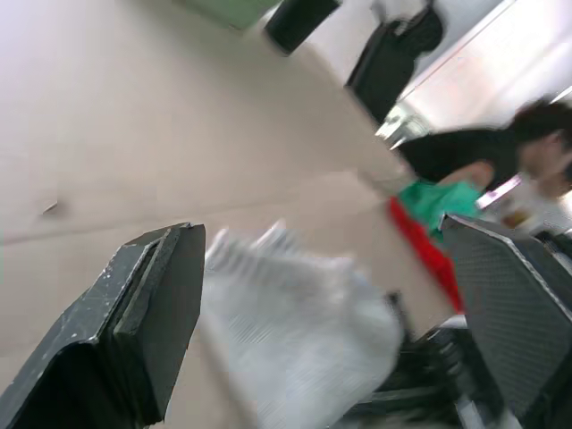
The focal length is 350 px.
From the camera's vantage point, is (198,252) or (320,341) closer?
(198,252)

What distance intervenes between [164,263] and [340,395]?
5.02 inches

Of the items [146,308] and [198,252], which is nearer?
[146,308]

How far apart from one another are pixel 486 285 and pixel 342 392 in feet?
0.359

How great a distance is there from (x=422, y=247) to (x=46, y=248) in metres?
0.365

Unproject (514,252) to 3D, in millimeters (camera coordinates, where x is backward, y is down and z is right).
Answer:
(-69, 8, 45)

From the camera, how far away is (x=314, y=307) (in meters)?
0.189

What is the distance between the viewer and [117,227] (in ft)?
0.517

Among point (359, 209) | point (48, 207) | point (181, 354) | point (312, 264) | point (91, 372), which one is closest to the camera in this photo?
point (91, 372)

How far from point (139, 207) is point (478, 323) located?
149mm

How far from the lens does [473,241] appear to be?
0.280 feet

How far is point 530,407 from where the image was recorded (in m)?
0.063

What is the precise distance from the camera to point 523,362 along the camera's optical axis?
0.065 meters

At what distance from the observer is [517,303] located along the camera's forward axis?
68 millimetres

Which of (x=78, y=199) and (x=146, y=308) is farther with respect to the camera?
(x=78, y=199)

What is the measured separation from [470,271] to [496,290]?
0.041ft

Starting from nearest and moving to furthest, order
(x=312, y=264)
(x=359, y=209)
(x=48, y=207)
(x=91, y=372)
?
(x=91, y=372) → (x=48, y=207) → (x=312, y=264) → (x=359, y=209)

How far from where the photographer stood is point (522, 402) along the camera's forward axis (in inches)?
2.56

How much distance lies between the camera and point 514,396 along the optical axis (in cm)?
6.7

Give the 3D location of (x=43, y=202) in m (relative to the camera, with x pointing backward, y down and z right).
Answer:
(-0.143, -0.004, -0.099)

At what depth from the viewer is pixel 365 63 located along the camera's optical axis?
3.316 ft

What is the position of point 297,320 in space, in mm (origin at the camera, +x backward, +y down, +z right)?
(-176, 54, 5)
